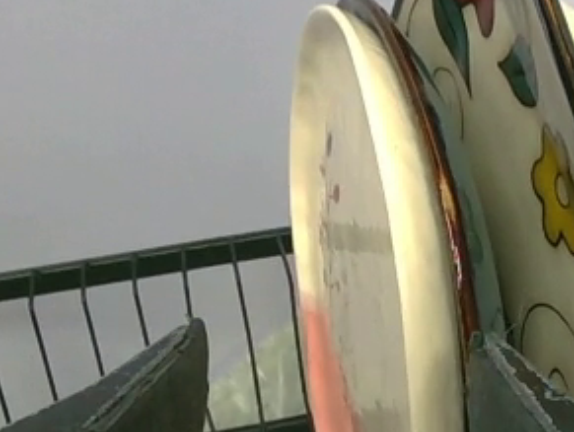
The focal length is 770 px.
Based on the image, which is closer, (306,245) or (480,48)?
(480,48)

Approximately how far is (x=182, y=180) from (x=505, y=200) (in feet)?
1.045

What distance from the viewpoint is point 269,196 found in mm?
589

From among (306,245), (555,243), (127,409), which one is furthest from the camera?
(306,245)

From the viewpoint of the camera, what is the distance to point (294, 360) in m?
0.624

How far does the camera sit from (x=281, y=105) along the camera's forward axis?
1.807ft

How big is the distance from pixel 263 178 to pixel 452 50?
1.090 feet

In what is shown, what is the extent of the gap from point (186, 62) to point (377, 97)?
303 mm

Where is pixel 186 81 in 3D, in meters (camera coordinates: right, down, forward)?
(-0.059, -0.080, 0.479)

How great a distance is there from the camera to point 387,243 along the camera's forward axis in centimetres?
17.6

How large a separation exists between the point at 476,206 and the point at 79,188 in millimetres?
313

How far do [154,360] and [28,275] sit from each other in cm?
25.6

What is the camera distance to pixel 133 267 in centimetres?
35.6

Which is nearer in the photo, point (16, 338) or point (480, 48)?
point (480, 48)

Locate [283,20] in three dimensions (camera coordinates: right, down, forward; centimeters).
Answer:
(-0.1, -12.7, 51.5)

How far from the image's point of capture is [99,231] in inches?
18.96

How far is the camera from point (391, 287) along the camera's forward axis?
0.176m

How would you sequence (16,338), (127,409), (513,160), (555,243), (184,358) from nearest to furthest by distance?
(127,409) → (184,358) → (555,243) → (513,160) → (16,338)

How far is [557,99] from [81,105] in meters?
0.311

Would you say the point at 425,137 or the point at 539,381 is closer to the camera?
the point at 539,381

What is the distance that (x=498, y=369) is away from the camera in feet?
0.380

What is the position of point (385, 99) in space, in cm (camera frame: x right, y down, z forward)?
(2.4, -2.8, 18.7)

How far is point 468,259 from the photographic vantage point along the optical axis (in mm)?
170
